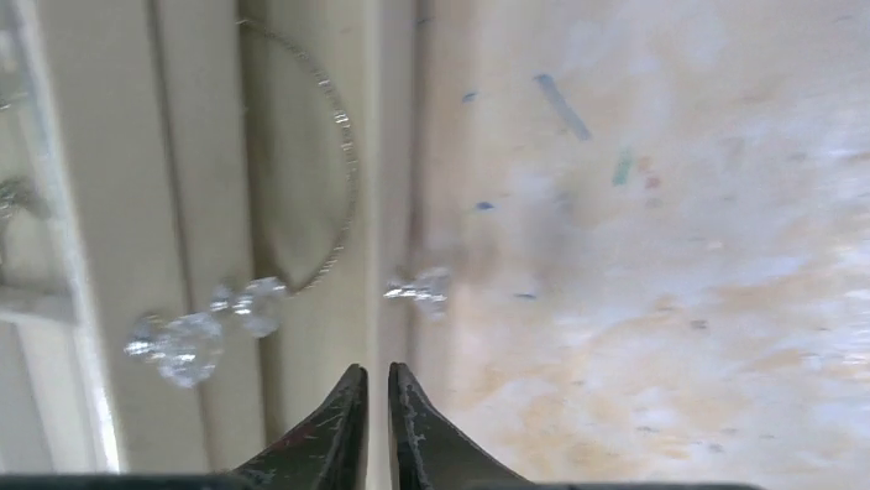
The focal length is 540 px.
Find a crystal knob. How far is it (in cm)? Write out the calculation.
Location: (424, 290)
Endpoints: (388, 285), (448, 294)
Span in pixels = sqrt((448 - 388)**2 + (294 - 285)**2) = 61 px
Actual span ~ 2.2 cm
Distance from the camera = focal length * actual span / span in pixels = 540 * 2.2 / 61 = 19.5 cm
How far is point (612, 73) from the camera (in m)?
0.15
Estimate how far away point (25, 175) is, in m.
0.16
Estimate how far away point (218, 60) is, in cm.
14.9
